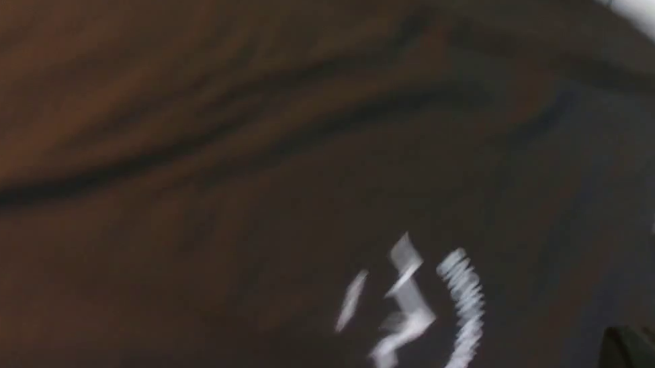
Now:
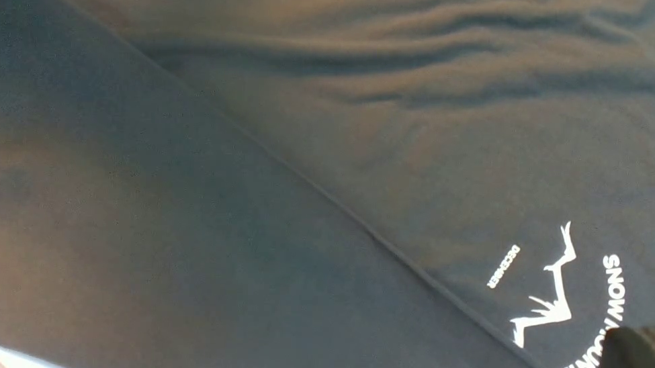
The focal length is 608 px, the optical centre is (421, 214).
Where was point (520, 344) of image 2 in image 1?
[393, 367]
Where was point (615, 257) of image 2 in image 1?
[458, 251]
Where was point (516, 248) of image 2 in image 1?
[364, 271]
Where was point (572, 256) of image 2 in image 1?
[419, 262]
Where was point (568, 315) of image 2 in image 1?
[430, 319]
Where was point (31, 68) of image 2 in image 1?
out of view
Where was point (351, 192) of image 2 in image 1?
[182, 275]
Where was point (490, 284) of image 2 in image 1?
[347, 316]
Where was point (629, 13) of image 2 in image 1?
[409, 21]
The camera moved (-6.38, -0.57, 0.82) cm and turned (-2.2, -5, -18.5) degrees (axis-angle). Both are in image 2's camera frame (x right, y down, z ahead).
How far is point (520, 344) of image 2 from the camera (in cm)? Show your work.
Same point in image 1: (393, 367)
Lens distortion: small
Without the rotation = (393, 367) rotated by (2.2, 5, 18.5) degrees = (402, 334)
Shift in x = 402 - 520 = -118 px
Pixels from centre = 402 - 421 = -19 px
Depth = (focal length * move right - pixels from centre * move ahead) / shift = (608 * (-6.38) - (-19) * 0.82) / (-118) = (-3879.04 - (-15.58)) / (-118) = -3863.46 / (-118) = 32.7 cm
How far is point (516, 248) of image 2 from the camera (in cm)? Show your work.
Same point in image 1: (364, 271)
Lens distortion: small
Without the rotation = (364, 271) rotated by (2.2, 5, 18.5) degrees = (405, 235)
Shift in x = 405 - 516 = -111 px
Pixels from centre = 405 - 421 = -16 px
Depth = (focal length * move right - pixels from centre * move ahead) / shift = (608 * (-6.38) - (-16) * 0.82) / (-111) = (-3879.04 - (-13.12)) / (-111) = -3865.92 / (-111) = 34.8 cm
